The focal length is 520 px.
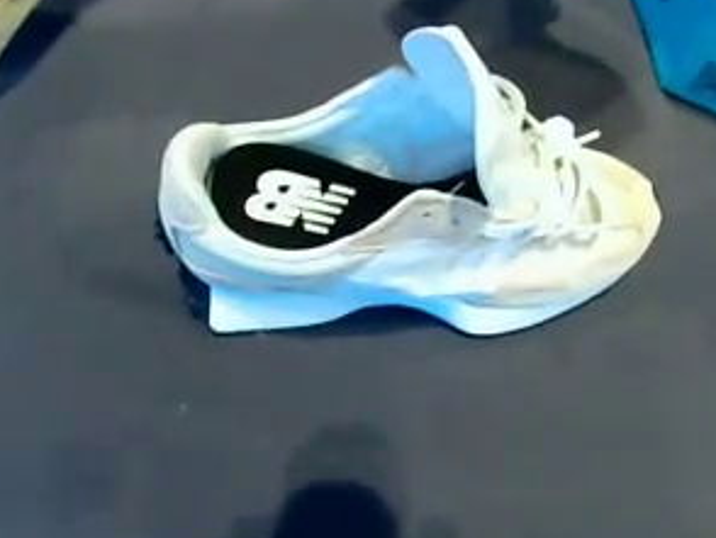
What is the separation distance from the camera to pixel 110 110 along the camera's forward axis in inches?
14.61

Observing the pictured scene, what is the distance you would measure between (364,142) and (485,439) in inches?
7.06

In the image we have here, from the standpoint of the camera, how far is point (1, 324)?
0.988 feet

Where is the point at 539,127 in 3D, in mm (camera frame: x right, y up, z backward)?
(92, 77, -249)

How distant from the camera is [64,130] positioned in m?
0.37

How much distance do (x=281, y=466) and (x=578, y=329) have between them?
0.20m

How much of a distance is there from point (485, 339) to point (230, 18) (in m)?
0.34

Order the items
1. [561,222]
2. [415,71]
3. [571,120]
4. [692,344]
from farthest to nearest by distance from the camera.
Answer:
1. [571,120]
2. [692,344]
3. [561,222]
4. [415,71]

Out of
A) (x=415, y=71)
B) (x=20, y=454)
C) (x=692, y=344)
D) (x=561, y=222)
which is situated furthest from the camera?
(x=692, y=344)

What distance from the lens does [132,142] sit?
357 millimetres

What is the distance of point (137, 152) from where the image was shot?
0.35m

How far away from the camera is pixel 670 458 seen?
0.893 feet

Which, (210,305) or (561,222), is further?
(210,305)

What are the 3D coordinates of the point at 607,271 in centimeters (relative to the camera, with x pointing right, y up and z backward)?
(14.3, 0.5, -27.3)

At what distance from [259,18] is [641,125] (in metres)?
0.33

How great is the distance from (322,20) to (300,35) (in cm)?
2.6

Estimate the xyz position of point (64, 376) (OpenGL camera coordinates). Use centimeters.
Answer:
(-19.0, -6.1, -28.8)

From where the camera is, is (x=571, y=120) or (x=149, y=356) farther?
(x=571, y=120)

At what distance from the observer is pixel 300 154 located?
0.26m

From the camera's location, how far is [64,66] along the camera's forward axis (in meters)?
0.40

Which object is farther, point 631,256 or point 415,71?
point 631,256

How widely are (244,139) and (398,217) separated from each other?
3.63 inches

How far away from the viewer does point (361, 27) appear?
1.321ft
